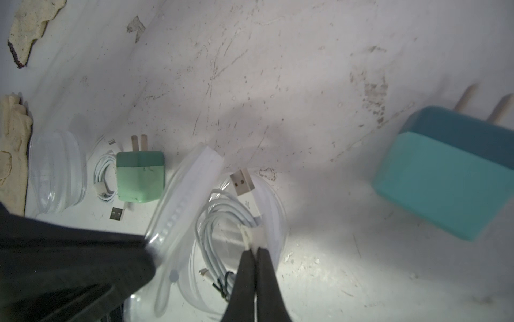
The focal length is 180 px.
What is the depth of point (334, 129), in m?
0.121
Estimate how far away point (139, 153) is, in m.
0.169
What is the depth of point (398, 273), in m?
0.106
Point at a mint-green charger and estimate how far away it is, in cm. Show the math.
Position in the image: (140, 176)
Edges: (116, 169), (164, 169)
Span in pixels = 164 - 116 = 48 px
Real span ≈ 4.5 cm
Distance from the camera = focal length * real span / span in pixels = 180 * 4.5 / 48 = 16.9 cm
